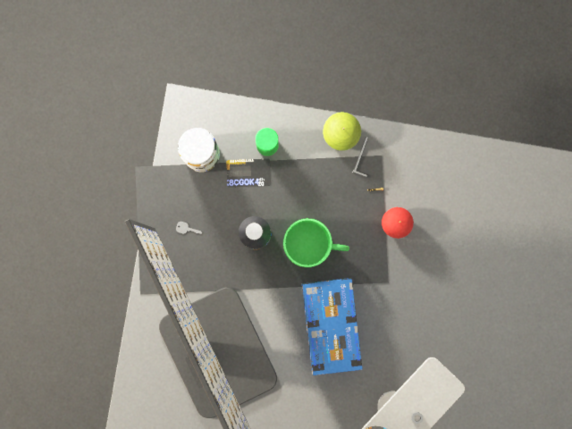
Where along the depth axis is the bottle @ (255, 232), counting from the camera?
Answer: 1.79 m
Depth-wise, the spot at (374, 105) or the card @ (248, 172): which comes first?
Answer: the card @ (248, 172)
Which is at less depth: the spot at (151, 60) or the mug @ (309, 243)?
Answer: the mug @ (309, 243)
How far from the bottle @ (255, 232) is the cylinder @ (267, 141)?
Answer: 0.19 m
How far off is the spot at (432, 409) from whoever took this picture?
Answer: 1.75 m
